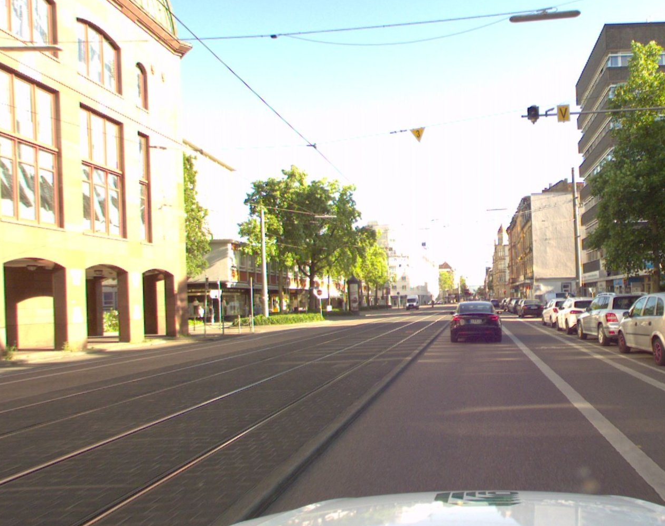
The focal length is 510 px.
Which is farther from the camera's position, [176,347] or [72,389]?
[176,347]

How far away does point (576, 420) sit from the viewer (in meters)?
5.78

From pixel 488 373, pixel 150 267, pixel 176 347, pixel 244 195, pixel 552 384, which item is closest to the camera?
pixel 552 384

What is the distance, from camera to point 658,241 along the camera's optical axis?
25.6 metres

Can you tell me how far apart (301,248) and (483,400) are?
5653cm

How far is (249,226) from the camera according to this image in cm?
5308

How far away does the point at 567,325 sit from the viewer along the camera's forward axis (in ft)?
65.3

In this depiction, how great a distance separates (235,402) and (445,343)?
10030 mm

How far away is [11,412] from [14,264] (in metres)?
16.6

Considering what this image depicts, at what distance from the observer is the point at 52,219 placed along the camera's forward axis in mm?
24346

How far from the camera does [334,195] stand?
64448mm

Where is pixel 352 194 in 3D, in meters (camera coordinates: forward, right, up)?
(63.28, 3.03, 7.95)

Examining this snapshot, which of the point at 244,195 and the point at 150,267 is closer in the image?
the point at 150,267

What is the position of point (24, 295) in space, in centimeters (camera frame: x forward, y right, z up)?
(2637, -1255, -152)

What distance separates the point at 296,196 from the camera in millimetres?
57995

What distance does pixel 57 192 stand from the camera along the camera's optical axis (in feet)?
79.9

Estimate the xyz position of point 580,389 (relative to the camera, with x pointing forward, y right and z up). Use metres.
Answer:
(7.67, 4.09, -2.07)

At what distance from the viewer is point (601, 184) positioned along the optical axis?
24.7 metres

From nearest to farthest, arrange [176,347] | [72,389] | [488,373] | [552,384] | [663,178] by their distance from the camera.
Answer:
[552,384] → [488,373] → [72,389] → [663,178] → [176,347]

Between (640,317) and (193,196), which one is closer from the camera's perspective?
(640,317)

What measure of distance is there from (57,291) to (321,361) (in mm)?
14521

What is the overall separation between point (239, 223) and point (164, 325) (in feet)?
68.8

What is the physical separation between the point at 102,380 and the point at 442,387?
9190 mm
